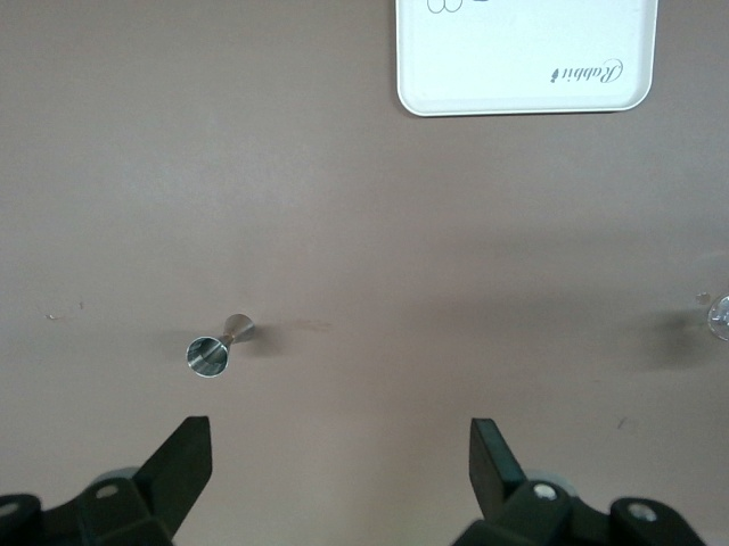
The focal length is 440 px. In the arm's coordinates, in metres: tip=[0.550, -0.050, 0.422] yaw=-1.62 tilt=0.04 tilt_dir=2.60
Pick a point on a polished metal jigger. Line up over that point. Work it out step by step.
Polished metal jigger: pixel (206, 352)
Spot straight below the gripper: (367, 283)
Gap right in the image: about -0.186 m
Gap up in the image: about -0.064 m
Image right, in the arm's axes = (cos(yaw), sin(yaw)) = (cos(-1.62), sin(-1.62)) = (-0.049, -0.999)
Image up, in the arm's axes = (-sin(yaw), cos(yaw)) = (0.999, -0.049)
Move = gap right * image right + gap up * image up = -0.186 * (-0.049, -0.999) + (-0.064) * (0.999, -0.049) = (-0.055, 0.189) m
Goal = tip + move = (0.550, -0.050) + (-0.055, 0.189) = (0.495, 0.139) m
Distance to move = sqrt((-0.055)^2 + 0.189^2) = 0.197 m
Lined up before the move (within 0.02 m)? 0.197 >= 0.02, so no
